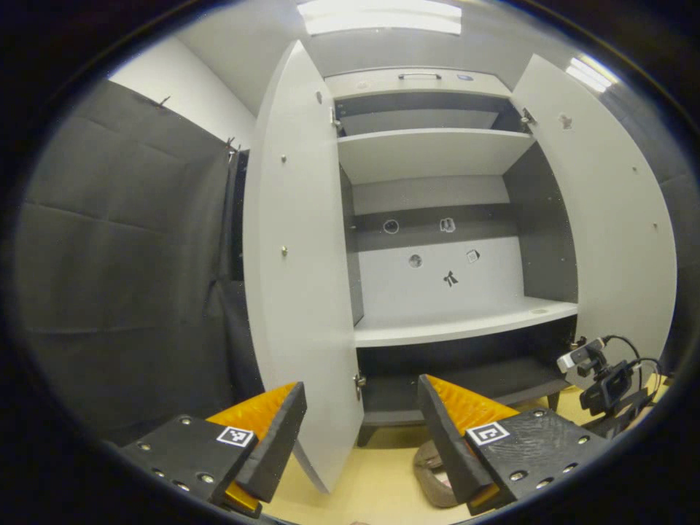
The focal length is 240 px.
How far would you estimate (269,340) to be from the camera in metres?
0.148

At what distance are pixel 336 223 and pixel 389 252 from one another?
1.000 feet

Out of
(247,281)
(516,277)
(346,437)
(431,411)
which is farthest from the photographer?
(516,277)

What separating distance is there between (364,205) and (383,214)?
63 millimetres

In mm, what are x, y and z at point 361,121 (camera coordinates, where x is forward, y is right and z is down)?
(599, 33, -496)

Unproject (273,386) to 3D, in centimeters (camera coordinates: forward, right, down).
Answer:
(14.0, -5.5, 10.2)

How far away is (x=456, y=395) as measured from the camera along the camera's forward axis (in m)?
0.103

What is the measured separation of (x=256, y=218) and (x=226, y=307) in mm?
709

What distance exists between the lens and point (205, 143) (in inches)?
34.36

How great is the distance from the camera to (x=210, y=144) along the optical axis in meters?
0.893

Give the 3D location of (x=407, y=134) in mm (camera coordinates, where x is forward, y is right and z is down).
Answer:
(446, 129, -332)

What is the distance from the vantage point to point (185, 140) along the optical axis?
85.5 cm

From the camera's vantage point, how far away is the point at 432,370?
21.11 inches

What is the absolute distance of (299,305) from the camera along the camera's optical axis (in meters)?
0.207

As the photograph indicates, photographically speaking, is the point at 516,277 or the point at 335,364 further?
the point at 516,277

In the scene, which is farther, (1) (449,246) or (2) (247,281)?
(1) (449,246)

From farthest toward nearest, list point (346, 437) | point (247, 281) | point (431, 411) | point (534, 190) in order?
point (534, 190) → point (346, 437) → point (247, 281) → point (431, 411)

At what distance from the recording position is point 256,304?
0.486 feet

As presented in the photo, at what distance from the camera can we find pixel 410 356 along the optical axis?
0.581 m

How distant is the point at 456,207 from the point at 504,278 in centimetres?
27.6

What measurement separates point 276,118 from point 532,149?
609 mm

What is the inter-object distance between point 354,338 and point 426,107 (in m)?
0.711

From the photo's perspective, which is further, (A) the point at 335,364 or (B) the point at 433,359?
(B) the point at 433,359
